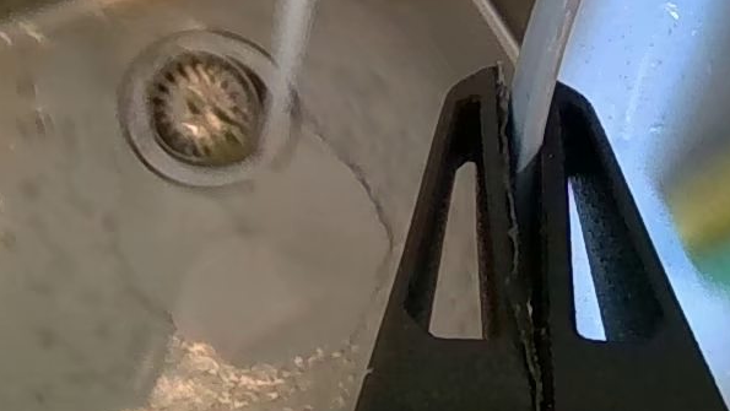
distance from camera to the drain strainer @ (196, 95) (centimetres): 57
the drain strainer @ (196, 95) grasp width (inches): 4
